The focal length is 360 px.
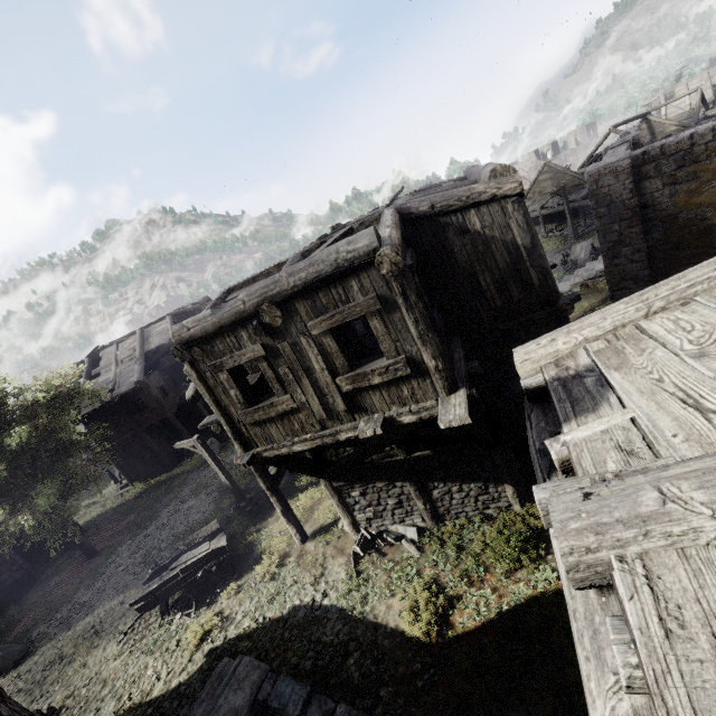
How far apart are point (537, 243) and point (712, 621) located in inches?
275

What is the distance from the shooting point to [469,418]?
5477 millimetres

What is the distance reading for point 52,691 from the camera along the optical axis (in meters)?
11.5

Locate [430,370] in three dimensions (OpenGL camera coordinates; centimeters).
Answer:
(122, -22, -605)

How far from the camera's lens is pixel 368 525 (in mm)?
11016

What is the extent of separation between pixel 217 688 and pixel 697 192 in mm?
19253

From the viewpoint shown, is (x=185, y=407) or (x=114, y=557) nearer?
(x=114, y=557)

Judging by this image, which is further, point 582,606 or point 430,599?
point 430,599

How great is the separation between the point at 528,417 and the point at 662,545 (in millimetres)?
2059

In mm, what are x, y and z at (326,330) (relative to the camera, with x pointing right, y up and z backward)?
(-550, 473, -6172)

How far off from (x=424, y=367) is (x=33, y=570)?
92.0 feet

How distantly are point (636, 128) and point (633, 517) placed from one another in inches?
943

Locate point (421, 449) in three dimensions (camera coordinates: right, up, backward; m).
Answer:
(1.66, -2.39, -9.39)

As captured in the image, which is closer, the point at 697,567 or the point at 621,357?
the point at 697,567

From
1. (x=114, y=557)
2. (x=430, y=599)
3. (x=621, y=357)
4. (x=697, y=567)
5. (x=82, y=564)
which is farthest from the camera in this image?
(x=82, y=564)

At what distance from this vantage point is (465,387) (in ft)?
20.0

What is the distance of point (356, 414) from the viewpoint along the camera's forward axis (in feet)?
22.3

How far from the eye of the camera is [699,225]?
469 inches

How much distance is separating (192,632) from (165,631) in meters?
1.46

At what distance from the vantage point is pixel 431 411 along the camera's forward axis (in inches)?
246

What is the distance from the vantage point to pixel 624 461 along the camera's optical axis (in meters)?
2.03

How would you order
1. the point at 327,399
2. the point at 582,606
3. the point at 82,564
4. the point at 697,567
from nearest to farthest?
the point at 697,567 → the point at 582,606 → the point at 327,399 → the point at 82,564

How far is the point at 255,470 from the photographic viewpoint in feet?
36.6
